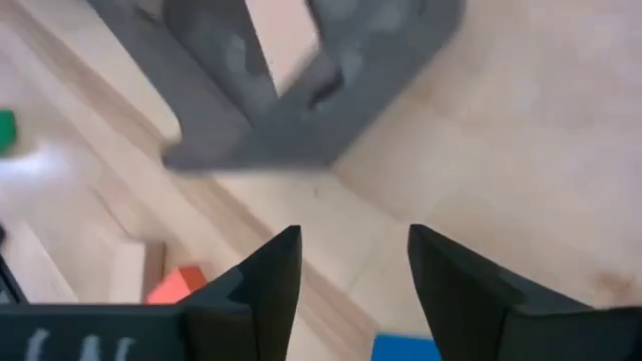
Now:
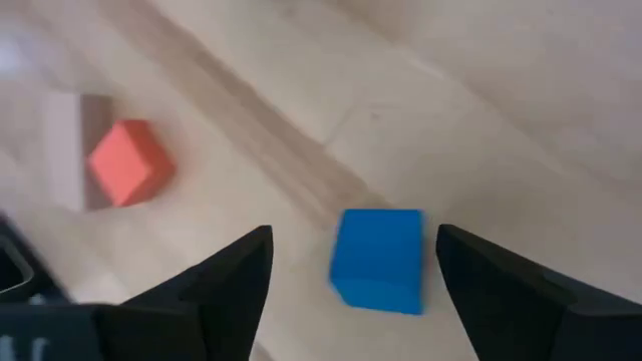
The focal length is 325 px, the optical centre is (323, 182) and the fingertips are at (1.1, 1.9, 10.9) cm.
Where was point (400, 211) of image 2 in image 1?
[419, 337]
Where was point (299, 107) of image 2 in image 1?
[324, 261]
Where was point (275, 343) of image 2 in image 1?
out of view
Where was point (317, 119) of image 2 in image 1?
[339, 272]
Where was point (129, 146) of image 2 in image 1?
[185, 290]
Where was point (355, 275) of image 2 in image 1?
out of view
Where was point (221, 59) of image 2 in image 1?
[261, 219]
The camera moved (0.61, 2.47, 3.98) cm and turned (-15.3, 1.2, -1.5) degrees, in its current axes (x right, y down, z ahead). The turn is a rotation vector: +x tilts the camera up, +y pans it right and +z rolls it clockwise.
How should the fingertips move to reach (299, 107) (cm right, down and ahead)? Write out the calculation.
In image 1: (324, 261)
Lens distortion: small
Without the rotation = (324, 261) rotated by (15.3, -1.2, 1.5) degrees = (316, 173)
Shift in y = 173 - 107 = 66 px
Pixels from centre = 173 - 182 = -9 px
Depth = (focal length * move down - pixels from centre * move ahead) / shift = (325 * 2.47 - (-9) * 3.98) / 66 = (802.75 - (-35.82)) / 66 = 838.57 / 66 = 12.7 cm
Right of the camera = (x - centre x) * depth / focal length = (299 - 323) * 12.7 / 325 = -0.9 cm
Down from the camera = (y - centre y) * depth / focal length = (107 - 182) * 12.7 / 325 = -2.9 cm
From the fingertips = (right, down, depth) - fingertips = (-0.9, -2.9, 12.7) - (1.1, 1.9, 10.9) = (-2.0, -4.8, 1.8) cm
If I closed now, would that point be between the fingertips? no
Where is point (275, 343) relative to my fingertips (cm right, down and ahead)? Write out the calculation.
In image 1: out of view, so can't triangulate
Depth by eye ≈ 15.4 cm
Right of the camera = (x - centre x) * depth / focal length = (275 - 323) * 15.4 / 325 = -2.3 cm
Down from the camera = (y - centre y) * depth / focal length = (343 - 182) * 15.4 / 325 = 7.6 cm
From the fingertips = (right, down, depth) - fingertips = (-2.3, 7.6, 15.4) - (1.1, 1.9, 10.9) = (-3.4, 5.7, 4.5) cm
If I closed now, would that point be between the fingertips? no
